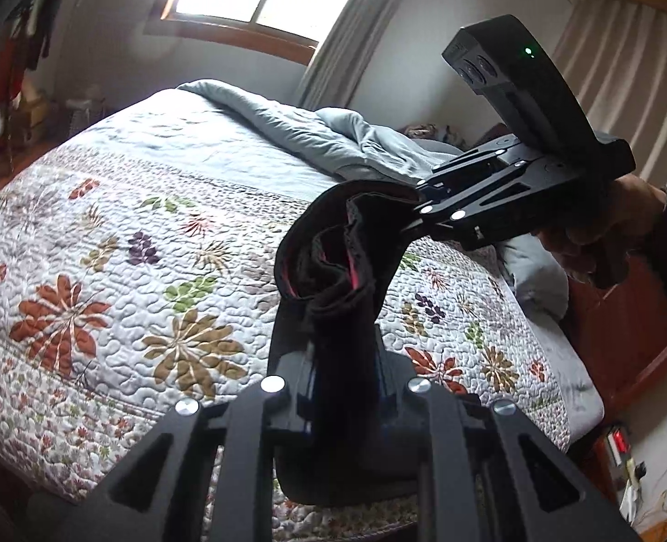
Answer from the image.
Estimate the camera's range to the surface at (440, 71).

169 cm.

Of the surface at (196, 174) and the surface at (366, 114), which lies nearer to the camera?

The surface at (196, 174).

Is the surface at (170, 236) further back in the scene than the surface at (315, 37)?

No.

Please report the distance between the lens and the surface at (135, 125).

74 cm.

